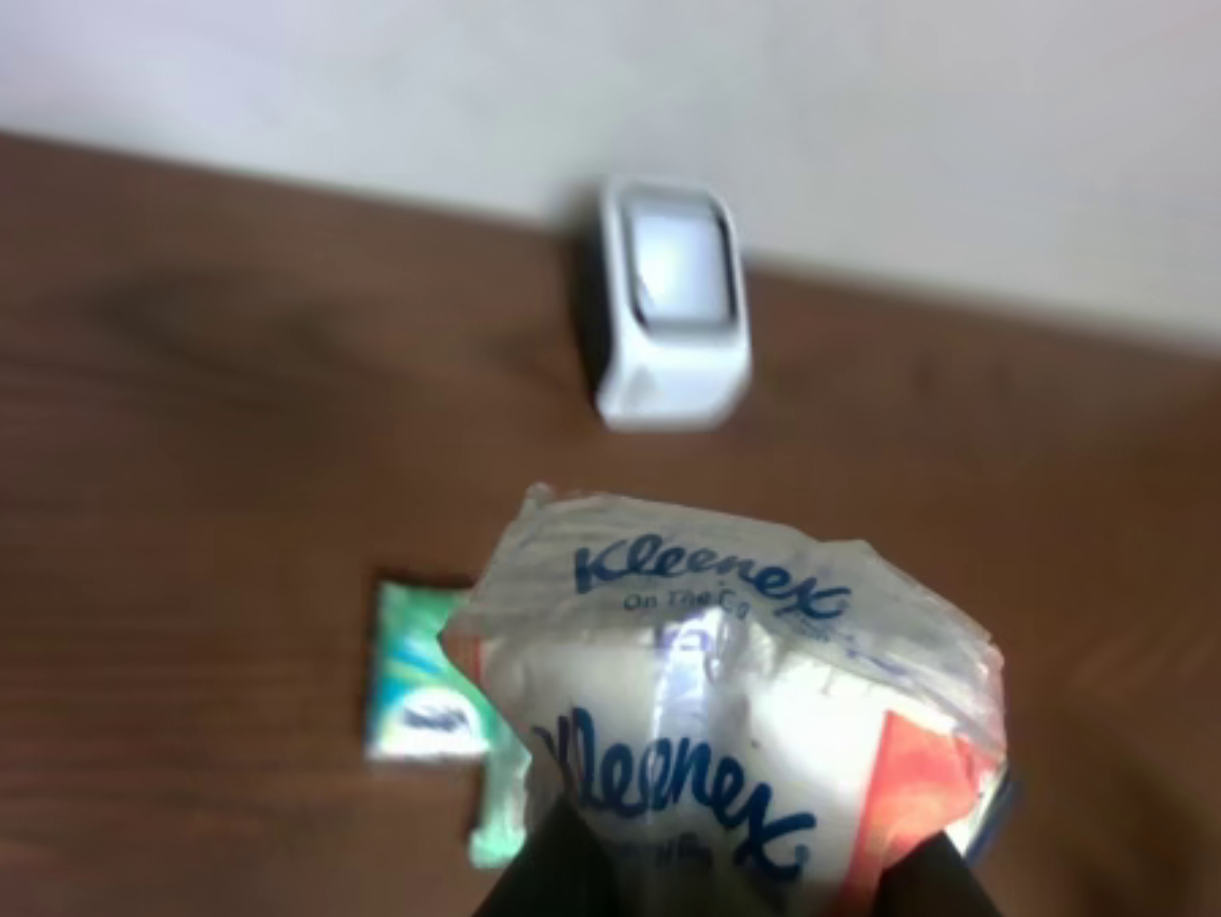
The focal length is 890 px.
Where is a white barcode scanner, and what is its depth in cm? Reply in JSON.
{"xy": [663, 321], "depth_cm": 51.1}
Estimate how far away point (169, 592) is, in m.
0.387
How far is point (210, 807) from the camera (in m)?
0.360
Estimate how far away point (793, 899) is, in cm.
6.8
